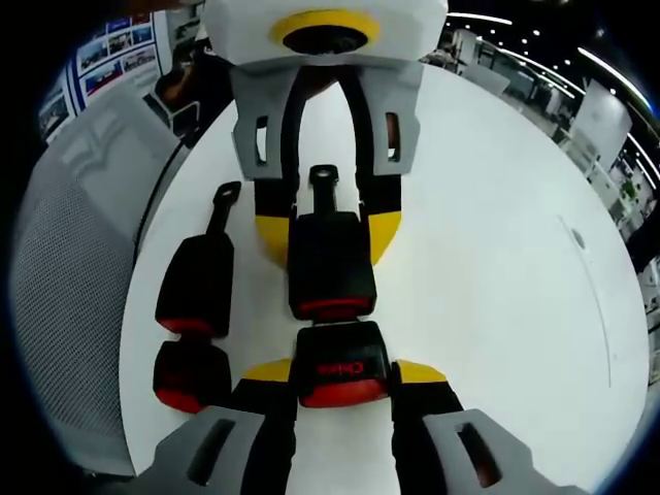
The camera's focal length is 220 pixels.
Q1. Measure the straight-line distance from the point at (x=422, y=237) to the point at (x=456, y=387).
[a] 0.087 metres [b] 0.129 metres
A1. [b] 0.129 metres

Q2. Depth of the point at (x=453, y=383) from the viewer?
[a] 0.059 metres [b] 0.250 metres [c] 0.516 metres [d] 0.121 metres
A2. [d] 0.121 metres

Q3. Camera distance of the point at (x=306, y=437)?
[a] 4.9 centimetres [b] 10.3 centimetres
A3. [b] 10.3 centimetres

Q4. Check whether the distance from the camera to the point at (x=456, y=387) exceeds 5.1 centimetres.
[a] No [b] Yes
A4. [b] Yes

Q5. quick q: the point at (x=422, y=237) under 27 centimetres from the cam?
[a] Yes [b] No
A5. [a] Yes

